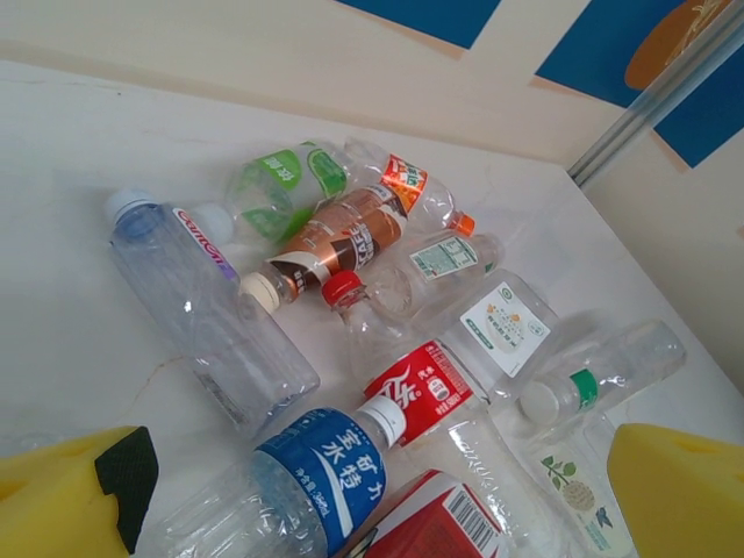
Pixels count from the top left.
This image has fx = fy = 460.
Camera distance of the blue label at (323, 448)? Use cm.

around 23.2 cm

what's the side-to-side gap from the fingers to the blue label at (323, 448)
Use cm.

2.7 cm left

